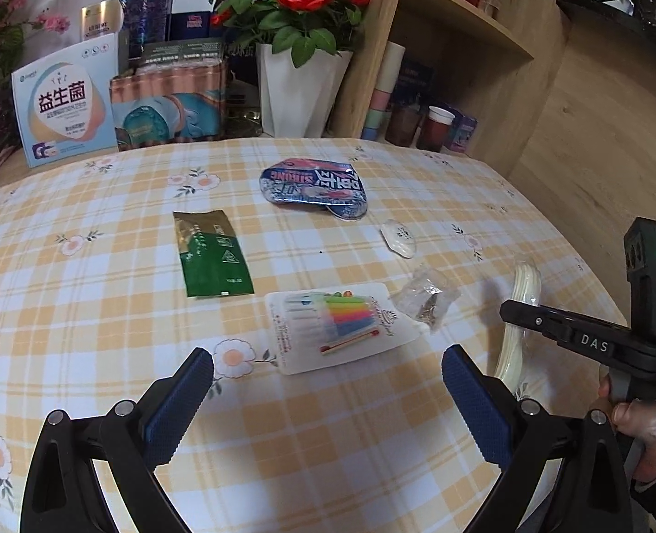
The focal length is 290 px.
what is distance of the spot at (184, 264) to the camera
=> The camera is 21.8 cm from the spot at (184, 264).
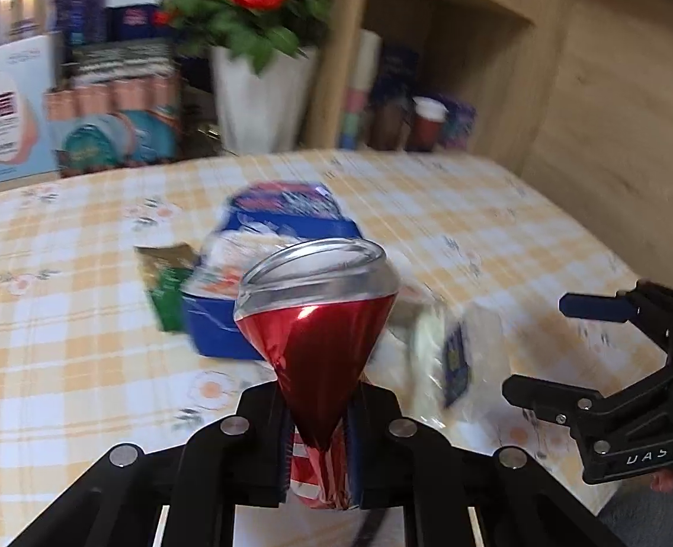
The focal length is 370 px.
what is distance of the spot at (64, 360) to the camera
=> The camera is 20.9 cm from the spot at (64, 360).
